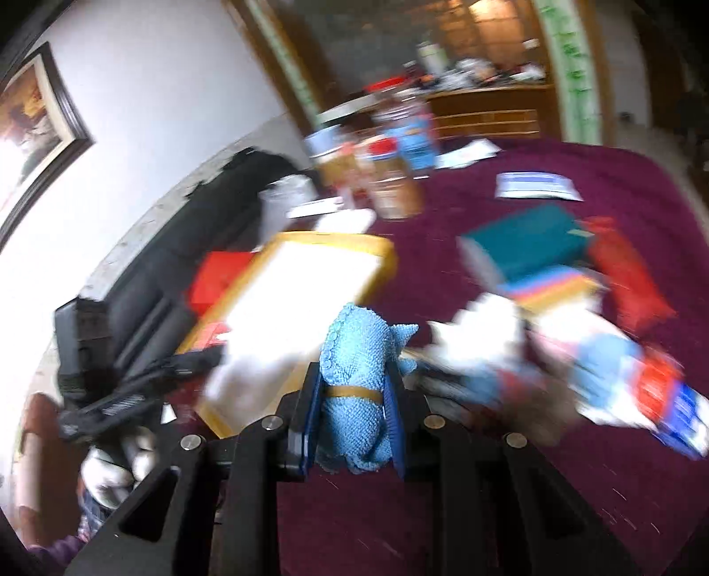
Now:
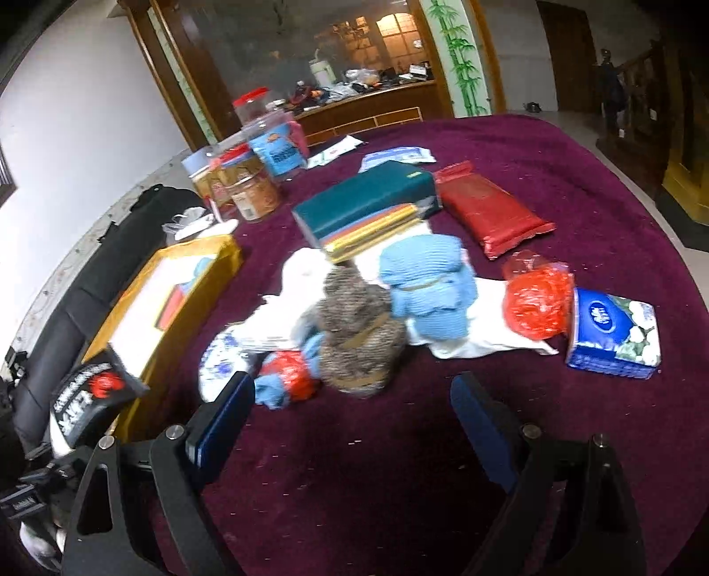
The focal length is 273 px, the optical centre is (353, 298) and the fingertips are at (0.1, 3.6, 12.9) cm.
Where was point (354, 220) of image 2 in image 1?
[535, 272]
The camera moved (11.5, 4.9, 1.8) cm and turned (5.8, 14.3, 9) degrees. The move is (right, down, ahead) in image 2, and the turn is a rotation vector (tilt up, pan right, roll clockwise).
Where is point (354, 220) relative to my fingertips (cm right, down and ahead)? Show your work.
Match in image 1: (535, 272)
Lens distortion: too large to triangulate
Estimated depth ≈ 25.0 cm
Right of the camera ≈ 0.1 cm
Down from the camera ≈ -7.3 cm
Offset = (right, down, depth) - fingertips = (0.1, -7.3, 25.0) - (0.1, 3.6, 12.9) = (0.0, -10.9, 12.1) cm
Would the fingertips close on that exact spot? no
